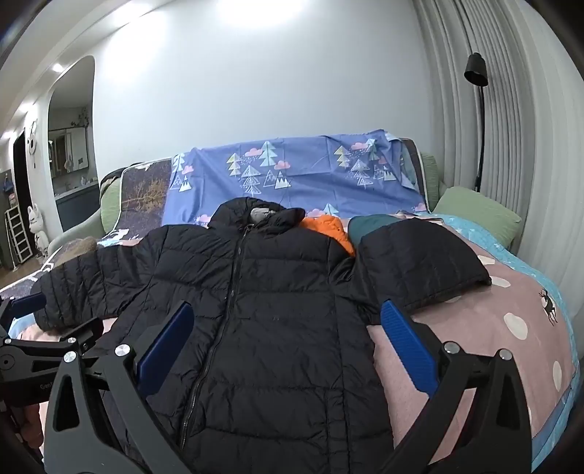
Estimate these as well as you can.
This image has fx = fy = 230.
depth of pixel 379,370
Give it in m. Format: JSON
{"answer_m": 0.244}
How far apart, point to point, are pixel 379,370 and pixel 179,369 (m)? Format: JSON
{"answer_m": 0.277}
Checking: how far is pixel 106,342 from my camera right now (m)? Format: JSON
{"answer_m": 0.282}
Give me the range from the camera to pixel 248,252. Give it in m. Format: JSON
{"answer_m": 0.467}
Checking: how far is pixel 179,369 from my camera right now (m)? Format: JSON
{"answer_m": 0.258}
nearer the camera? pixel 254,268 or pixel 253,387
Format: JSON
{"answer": "pixel 253,387"}
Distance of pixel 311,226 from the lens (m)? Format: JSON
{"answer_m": 0.577}
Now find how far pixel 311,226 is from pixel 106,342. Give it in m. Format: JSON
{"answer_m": 0.541}
